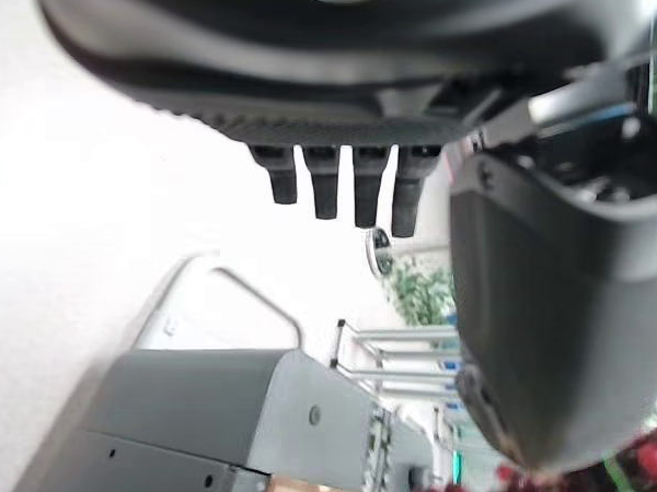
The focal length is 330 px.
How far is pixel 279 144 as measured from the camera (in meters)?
0.09

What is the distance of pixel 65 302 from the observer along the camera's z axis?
0.58 meters

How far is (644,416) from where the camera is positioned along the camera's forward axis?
0.195 ft

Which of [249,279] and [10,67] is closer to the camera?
[10,67]

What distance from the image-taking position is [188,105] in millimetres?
63

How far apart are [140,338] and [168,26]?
74.3 cm

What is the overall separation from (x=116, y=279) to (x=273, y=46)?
2.388ft

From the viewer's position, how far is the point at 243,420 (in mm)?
377

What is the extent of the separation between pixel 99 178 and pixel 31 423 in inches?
16.54

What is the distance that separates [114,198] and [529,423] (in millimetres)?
772

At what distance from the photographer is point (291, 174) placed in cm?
13.7

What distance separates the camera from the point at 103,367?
613mm

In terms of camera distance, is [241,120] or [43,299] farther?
[43,299]

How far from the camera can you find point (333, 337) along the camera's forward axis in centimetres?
126.4

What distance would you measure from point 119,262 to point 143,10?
72.5 cm

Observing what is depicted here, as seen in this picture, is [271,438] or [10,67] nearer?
[271,438]

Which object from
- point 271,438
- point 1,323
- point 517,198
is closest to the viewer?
point 517,198

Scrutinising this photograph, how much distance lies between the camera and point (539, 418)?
2.49 inches

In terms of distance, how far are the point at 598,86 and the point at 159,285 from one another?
791 mm

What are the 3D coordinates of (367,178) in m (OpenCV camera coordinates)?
(0.015, -0.026, 0.125)

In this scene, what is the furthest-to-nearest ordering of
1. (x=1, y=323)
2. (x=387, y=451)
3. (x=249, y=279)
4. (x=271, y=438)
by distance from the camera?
(x=249, y=279) > (x=387, y=451) > (x=1, y=323) > (x=271, y=438)

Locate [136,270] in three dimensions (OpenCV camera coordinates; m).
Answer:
(-0.384, 0.049, 0.690)

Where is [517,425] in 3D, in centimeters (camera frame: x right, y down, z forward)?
(3.9, 3.7, 6.8)
